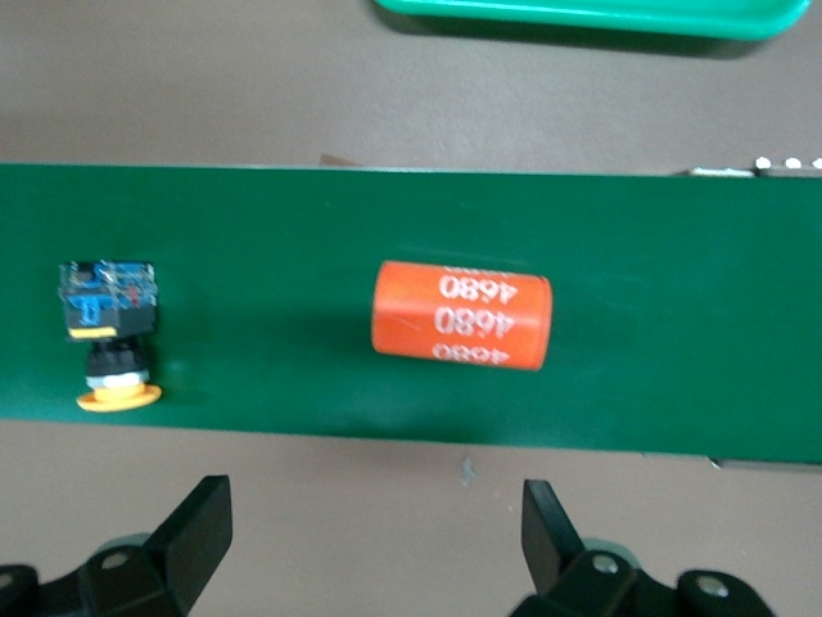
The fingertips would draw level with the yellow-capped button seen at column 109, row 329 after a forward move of 4.1 in.
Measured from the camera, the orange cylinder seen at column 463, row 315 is 8.3 in away.
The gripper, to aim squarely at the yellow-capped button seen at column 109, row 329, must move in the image up.
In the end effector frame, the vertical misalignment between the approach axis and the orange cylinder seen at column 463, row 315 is 2.0 in up.
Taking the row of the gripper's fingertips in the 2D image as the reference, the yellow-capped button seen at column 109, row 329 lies above it.
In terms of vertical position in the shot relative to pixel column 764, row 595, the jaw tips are further up.
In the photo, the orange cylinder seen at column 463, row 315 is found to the right of the gripper.
